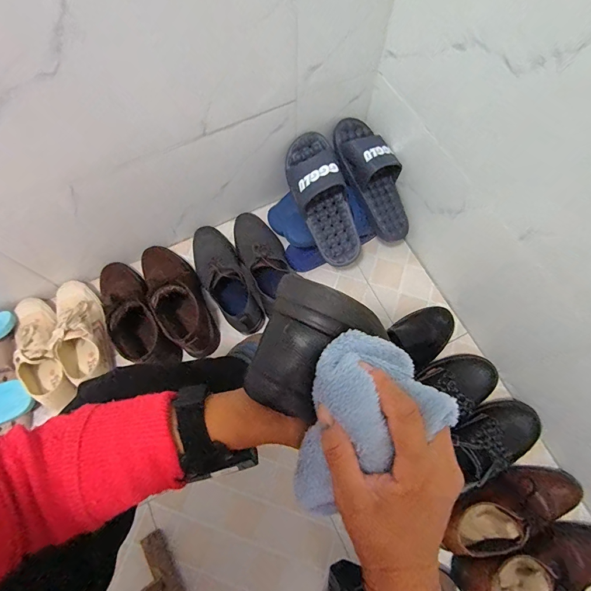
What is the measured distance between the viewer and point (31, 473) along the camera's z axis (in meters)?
0.246

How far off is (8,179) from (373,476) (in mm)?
675

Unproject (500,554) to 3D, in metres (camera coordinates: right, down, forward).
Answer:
(0.337, 0.425, 0.587)

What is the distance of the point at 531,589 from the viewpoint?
571 millimetres

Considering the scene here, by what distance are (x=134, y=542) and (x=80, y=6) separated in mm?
842

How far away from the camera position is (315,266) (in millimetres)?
846

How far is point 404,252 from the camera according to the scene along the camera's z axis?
859 mm

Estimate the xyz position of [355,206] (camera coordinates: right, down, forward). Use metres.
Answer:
(0.126, -0.187, 0.751)

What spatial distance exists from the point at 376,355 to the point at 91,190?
642mm

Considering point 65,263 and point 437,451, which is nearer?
point 437,451

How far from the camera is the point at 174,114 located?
588mm

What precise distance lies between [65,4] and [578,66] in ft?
2.440

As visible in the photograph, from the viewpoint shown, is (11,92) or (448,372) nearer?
(11,92)

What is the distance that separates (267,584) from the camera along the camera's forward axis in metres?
0.631

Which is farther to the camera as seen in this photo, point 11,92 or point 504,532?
point 504,532

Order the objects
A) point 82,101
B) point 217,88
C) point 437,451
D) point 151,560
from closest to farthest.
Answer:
point 437,451 → point 82,101 → point 217,88 → point 151,560

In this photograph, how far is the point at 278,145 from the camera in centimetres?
74.1

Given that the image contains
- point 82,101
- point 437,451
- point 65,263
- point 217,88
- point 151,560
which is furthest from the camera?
point 65,263

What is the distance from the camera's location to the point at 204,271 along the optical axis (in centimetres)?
83.9

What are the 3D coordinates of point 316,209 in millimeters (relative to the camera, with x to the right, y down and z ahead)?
(45, -181, 753)

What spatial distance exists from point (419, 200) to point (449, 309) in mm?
256

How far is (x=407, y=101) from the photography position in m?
0.704

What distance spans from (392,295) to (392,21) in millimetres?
518
